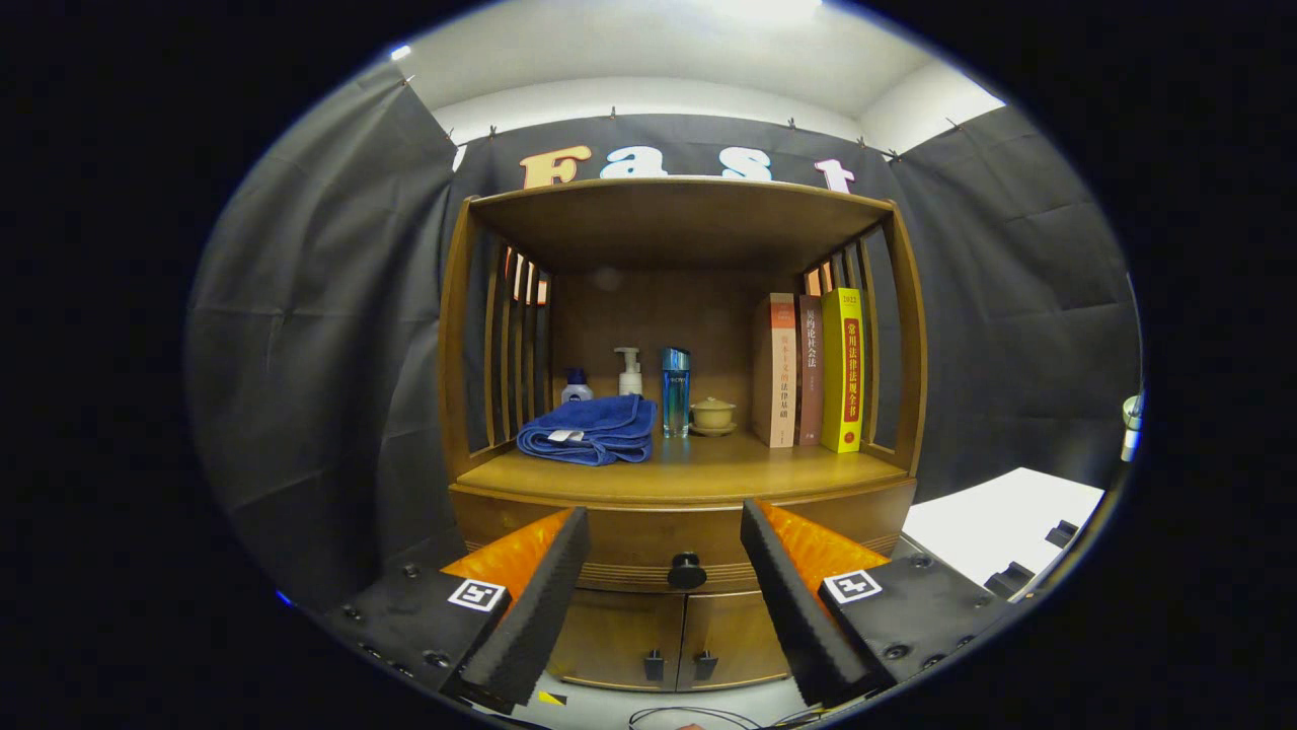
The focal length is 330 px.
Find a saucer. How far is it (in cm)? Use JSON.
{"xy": [711, 431], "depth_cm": 59.8}
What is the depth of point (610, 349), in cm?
68.4
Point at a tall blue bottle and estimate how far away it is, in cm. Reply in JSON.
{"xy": [675, 392], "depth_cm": 62.7}
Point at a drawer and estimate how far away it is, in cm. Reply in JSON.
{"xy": [628, 533], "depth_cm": 30.1}
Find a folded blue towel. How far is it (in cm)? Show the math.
Location: (589, 429)
Edge pixels: (516, 436), (653, 428)
Size in pixels = sqrt((653 - 516)^2 + (436 - 428)^2) = 137 px
Actual size: about 20.0 cm
Depth = focal length * actual size / size in pixels = 330 * 20.0 / 137 = 48.2 cm
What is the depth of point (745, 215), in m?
0.390
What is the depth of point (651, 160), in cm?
96.7
